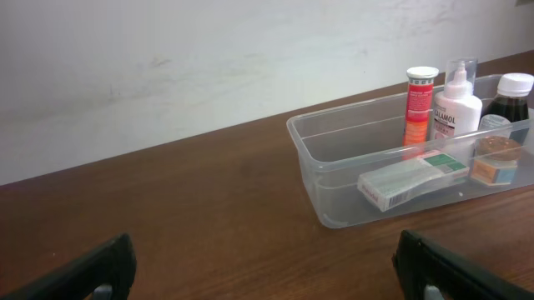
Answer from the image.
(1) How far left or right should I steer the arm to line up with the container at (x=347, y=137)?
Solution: 11.7 centimetres right
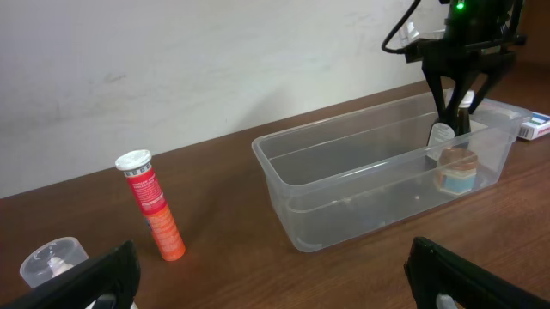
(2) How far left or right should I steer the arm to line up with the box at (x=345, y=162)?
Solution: 10.4 centimetres right
